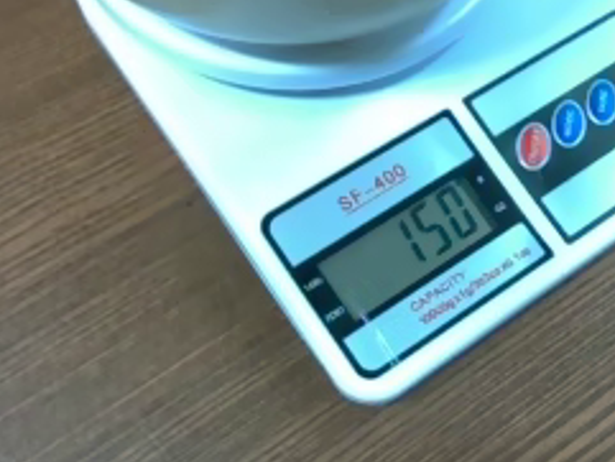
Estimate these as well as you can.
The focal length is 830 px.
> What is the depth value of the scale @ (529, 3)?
10.4 inches
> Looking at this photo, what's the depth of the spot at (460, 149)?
9.7 inches
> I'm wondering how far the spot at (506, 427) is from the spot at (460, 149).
3.3 inches
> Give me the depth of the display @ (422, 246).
9.4 inches
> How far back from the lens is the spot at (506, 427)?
9.3 inches
